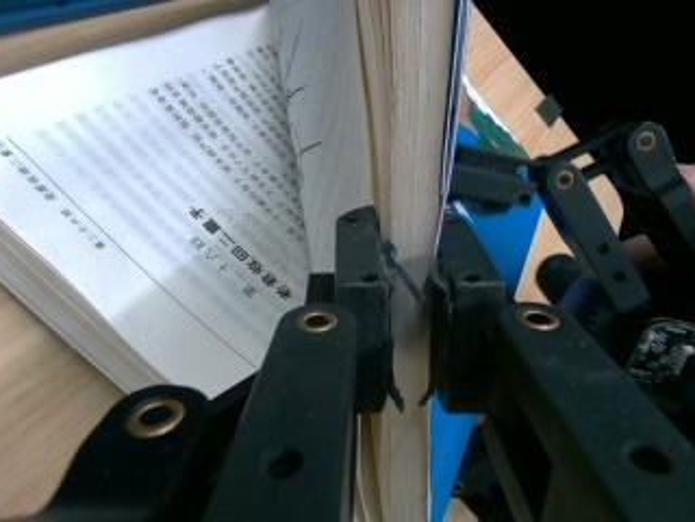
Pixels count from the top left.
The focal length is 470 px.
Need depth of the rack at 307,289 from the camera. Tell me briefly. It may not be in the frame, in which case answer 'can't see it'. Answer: can't see it
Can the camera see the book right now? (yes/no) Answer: Yes
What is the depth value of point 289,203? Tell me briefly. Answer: Looking through the camera, point 289,203 is about 20.1 centimeters away.
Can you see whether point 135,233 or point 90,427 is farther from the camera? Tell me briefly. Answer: Of the two, point 135,233 and point 90,427, the farther is point 135,233.
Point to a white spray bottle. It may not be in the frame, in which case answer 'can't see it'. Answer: can't see it
